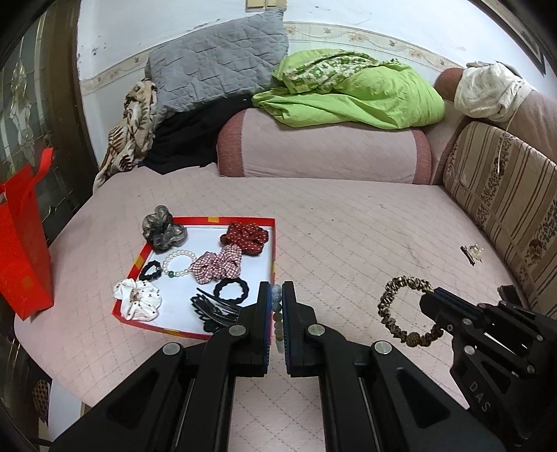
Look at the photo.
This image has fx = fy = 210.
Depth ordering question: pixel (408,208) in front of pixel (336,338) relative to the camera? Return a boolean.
false
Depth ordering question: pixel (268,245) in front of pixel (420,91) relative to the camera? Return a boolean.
true
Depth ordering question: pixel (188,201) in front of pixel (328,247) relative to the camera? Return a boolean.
false
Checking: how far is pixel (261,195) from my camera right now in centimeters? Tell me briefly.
Roughly 57.9 cm from the viewpoint.
